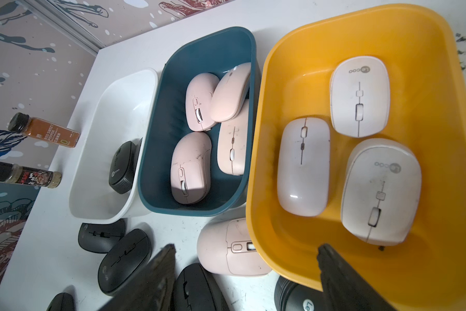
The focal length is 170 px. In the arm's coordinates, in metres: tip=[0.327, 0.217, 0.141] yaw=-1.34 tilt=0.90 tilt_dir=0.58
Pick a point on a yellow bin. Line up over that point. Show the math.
Yellow bin: pixel (443, 107)
Where the gripper would land: (289, 239)
Error right in the picture: about 0.142 m
Error up in the picture: about 0.099 m
Picture right, in the arm's axes = (cos(yaw), sin(yaw)) = (cos(-1.34), sin(-1.34)) = (0.229, -0.973)
Picture up, in the arm's axes = (-sin(yaw), cos(yaw)) = (0.973, 0.229)
Move = error right * picture right + error up * picture up = 0.142 * (0.229, -0.973) + 0.099 * (0.973, 0.229) = (0.129, -0.115) m
New position = tip + move = (0.327, 0.217) + (0.129, -0.115) = (0.456, 0.102) m
Length of the move = sqrt(0.129^2 + (-0.115)^2) = 0.173 m
Lined up before moving (within 0.02 m)? 0.173 >= 0.02, so no
